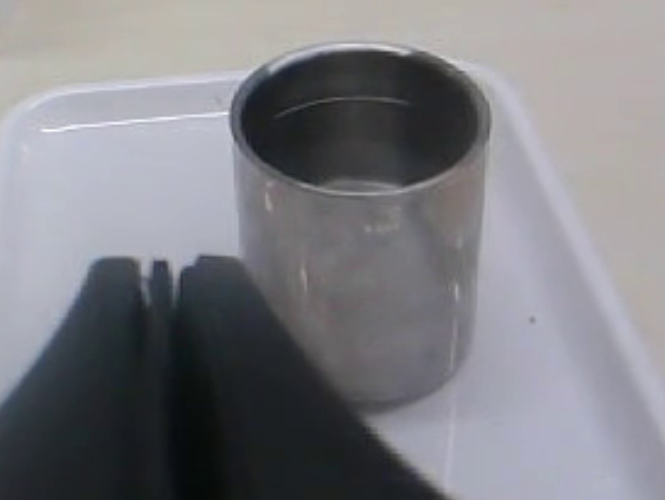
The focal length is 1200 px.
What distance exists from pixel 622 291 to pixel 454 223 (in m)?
0.086

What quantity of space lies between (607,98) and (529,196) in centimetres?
7.5

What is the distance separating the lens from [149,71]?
1.578 ft

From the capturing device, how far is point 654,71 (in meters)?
0.477

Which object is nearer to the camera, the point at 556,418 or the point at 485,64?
the point at 556,418

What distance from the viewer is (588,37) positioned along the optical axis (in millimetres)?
497

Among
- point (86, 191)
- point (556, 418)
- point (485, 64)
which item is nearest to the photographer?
point (556, 418)

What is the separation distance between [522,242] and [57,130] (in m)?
0.177

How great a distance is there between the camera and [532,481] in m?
0.332

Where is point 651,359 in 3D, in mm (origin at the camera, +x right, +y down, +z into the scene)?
(87, 29, 354)

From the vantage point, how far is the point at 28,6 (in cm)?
52.4

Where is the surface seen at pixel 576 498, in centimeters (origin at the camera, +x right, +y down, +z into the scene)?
(6.0, 6.1, 32.8)

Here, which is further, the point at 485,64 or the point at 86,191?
the point at 485,64

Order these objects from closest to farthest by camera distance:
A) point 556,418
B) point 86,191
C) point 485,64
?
point 556,418
point 86,191
point 485,64

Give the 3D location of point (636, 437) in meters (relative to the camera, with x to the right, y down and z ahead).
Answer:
(0.078, 0.048, 0.340)

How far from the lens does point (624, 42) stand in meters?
0.494

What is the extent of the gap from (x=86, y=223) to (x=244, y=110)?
9.7cm

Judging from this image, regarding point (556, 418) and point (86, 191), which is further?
point (86, 191)

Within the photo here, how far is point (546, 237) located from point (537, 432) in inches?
3.02

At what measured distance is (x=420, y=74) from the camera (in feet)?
1.168

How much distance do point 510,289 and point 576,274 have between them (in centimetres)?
2.0

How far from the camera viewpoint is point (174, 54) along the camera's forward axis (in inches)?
19.30

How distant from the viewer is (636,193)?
16.57 inches
